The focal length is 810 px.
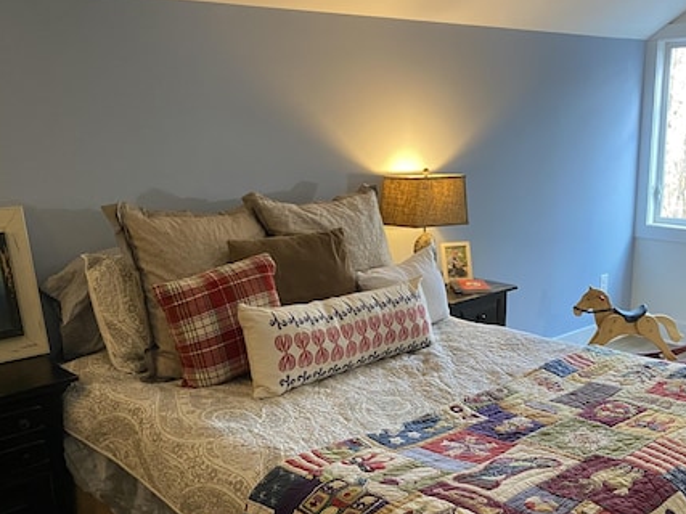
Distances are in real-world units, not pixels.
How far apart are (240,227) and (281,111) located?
689 mm

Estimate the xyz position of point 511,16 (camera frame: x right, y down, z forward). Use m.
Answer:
(0.82, -1.17, 3.96)

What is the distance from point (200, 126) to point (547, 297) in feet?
7.89

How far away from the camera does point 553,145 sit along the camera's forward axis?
14.6 ft

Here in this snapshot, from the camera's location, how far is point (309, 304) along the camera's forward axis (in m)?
2.44

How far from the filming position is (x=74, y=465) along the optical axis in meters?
2.39

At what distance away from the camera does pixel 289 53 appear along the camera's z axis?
3.25 metres

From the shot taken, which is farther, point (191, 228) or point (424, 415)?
point (191, 228)

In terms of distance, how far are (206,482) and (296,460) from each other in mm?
231

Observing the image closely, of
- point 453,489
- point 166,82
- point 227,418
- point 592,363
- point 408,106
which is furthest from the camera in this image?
point 408,106

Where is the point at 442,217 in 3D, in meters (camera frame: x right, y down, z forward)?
(0.43, -0.17, 3.45)

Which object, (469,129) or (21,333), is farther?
(469,129)

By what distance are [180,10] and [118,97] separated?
39 cm

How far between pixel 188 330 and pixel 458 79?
6.97 ft

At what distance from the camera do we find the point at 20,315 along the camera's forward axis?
2620 millimetres

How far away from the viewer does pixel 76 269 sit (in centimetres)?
265

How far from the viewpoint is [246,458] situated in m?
1.89

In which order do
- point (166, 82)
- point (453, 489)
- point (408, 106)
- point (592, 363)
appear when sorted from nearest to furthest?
point (453, 489), point (592, 363), point (166, 82), point (408, 106)

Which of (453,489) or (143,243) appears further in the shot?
(143,243)

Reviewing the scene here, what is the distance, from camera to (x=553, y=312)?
15.2 feet

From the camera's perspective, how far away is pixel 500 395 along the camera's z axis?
7.34ft

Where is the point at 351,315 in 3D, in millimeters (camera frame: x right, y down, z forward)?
(25, 179, 2465)

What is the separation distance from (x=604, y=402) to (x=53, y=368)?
1614 mm
